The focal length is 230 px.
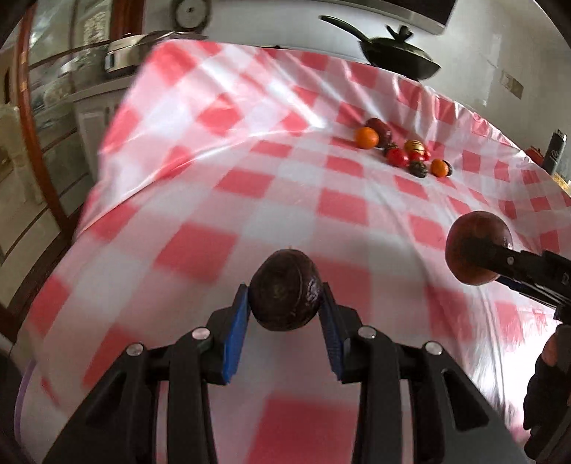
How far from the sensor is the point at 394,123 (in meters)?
0.432

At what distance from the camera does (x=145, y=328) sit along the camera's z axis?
0.119 m

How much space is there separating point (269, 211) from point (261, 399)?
0.538 feet

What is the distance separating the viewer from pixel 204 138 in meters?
0.278

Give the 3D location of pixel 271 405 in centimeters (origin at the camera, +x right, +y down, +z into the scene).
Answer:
(-0.8, 9.6, 9.9)

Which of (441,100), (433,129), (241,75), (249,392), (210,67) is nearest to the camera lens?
(249,392)

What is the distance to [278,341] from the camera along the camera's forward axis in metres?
0.129

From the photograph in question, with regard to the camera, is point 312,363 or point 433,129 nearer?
point 312,363

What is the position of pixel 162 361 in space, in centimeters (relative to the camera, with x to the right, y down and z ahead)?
(-4.6, 4.8, 6.6)

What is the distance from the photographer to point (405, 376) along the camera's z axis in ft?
0.205

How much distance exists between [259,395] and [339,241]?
14.3 cm

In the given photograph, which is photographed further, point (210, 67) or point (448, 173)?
point (448, 173)

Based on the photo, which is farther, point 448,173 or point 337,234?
point 448,173

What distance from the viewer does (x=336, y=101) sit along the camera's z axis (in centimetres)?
43.4

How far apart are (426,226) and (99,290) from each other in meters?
0.340

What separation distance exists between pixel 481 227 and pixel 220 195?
0.237m

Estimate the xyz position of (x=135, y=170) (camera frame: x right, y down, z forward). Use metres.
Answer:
(-0.161, -0.067, 0.200)

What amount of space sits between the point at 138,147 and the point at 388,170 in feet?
1.199

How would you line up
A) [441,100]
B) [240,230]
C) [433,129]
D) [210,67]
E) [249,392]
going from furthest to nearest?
1. [433,129]
2. [441,100]
3. [210,67]
4. [240,230]
5. [249,392]

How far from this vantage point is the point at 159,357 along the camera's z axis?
0.068 metres

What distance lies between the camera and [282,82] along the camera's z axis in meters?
0.388

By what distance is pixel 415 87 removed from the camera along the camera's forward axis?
0.356 metres

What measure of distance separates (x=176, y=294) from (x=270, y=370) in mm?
81
